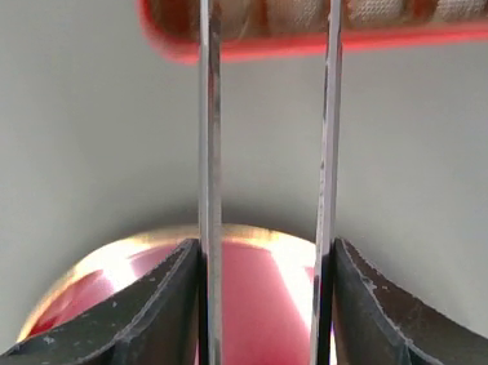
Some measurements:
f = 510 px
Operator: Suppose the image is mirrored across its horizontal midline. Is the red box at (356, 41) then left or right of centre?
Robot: right
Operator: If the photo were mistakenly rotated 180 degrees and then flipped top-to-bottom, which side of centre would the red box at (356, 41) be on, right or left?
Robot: left
